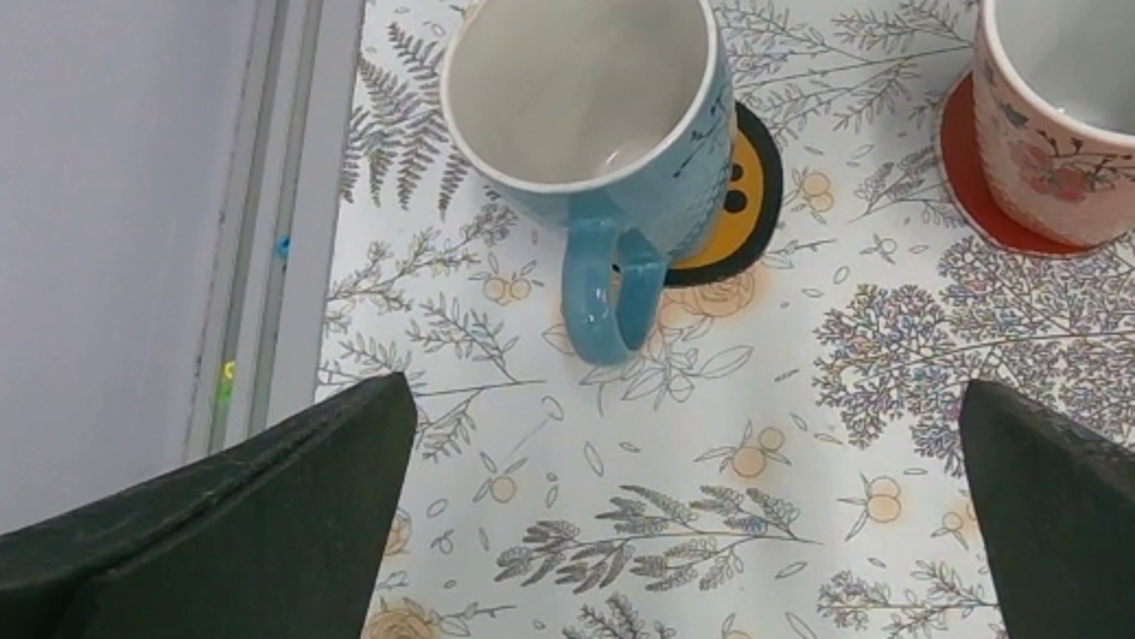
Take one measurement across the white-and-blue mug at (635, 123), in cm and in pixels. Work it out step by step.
Actual size ~ 7.1 cm
Opposite edges: (505, 200), (726, 71)
Size in the image = sqrt((726 - 505)**2 + (200 - 71)**2) = 256 px
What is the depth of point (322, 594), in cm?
11.5
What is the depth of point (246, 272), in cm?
42.5
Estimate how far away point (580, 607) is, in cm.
32.0
